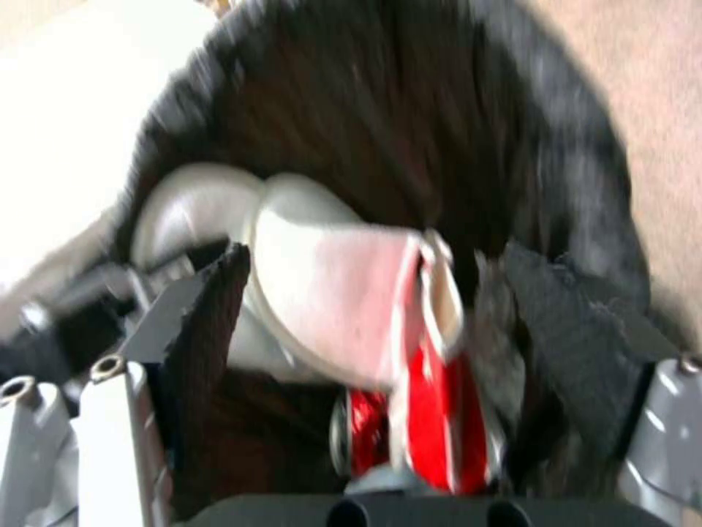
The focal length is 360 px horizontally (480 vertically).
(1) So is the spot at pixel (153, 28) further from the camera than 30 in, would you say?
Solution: Nope.
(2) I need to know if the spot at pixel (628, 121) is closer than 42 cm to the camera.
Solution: Nope.
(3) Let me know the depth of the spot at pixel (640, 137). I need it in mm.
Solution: Approximately 718 mm.
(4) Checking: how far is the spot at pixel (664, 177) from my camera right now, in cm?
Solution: Approximately 64.7 cm.
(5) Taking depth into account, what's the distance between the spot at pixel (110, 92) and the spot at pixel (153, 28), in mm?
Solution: Approximately 96 mm.
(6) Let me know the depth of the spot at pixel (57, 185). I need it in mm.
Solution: Approximately 493 mm.
